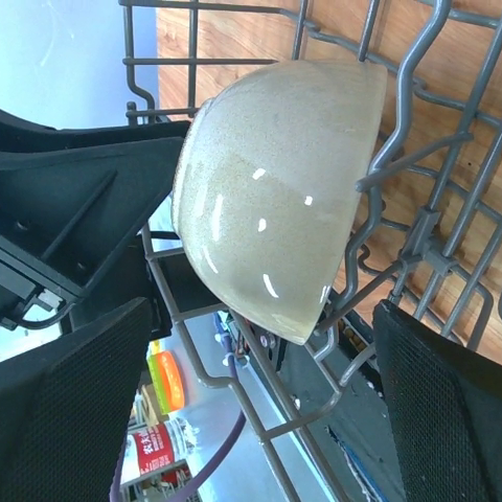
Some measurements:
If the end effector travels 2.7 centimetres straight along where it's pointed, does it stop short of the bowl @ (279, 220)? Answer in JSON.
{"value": false}
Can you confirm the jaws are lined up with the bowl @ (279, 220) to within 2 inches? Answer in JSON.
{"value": true}
